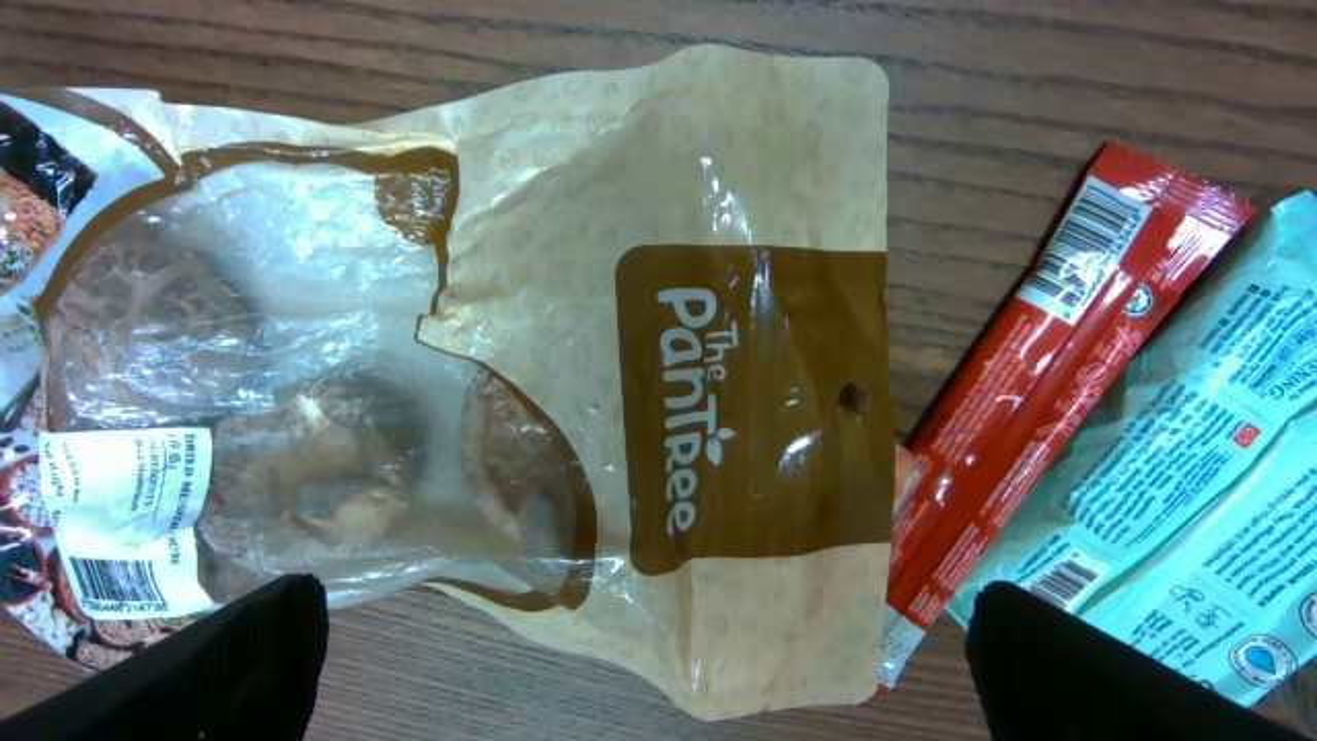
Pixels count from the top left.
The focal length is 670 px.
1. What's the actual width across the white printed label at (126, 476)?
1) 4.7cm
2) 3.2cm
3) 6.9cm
2
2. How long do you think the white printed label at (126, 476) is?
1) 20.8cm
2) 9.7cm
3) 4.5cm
3
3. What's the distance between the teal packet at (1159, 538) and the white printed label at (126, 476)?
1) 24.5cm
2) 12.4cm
1
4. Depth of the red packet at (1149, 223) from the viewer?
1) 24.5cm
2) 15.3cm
2
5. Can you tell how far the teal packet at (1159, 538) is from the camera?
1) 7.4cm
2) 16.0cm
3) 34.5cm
2
